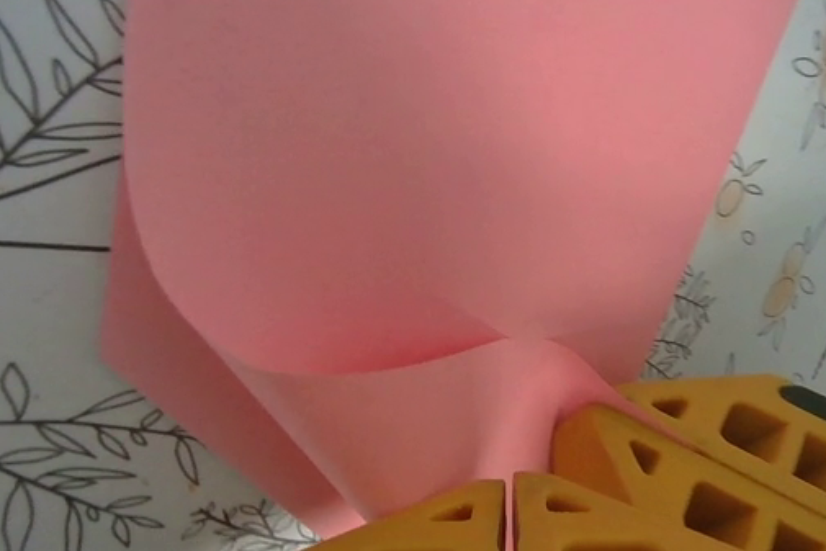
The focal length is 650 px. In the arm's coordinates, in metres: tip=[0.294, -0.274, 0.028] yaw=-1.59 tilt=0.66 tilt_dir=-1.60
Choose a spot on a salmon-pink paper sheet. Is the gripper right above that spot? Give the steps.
Salmon-pink paper sheet: pixel (435, 107)
Spot straight below the gripper: (457, 455)
Gap right in the picture ≈ 0.002 m
Gap up in the picture ≈ 0.055 m
Picture right, in the arm's axes = (cos(yaw), sin(yaw)) = (cos(-1.59), sin(-1.59)) = (-0.019, -1.000)
Picture up, in the arm's axes = (-sin(yaw), cos(yaw)) = (1.000, -0.019)
Move = gap right · picture right + gap up · picture up = 0.002 · (-0.019, -1.000) + 0.055 · (1.000, -0.019) = (0.055, -0.003) m
Target = tip + move = (0.294, -0.274) + (0.055, -0.003) = (0.349, -0.277) m
Distance to move = √(0.055² + (-0.003)²) = 0.055 m
Lined up (within 0.02 m)? 0.055 ≥ 0.02, so no
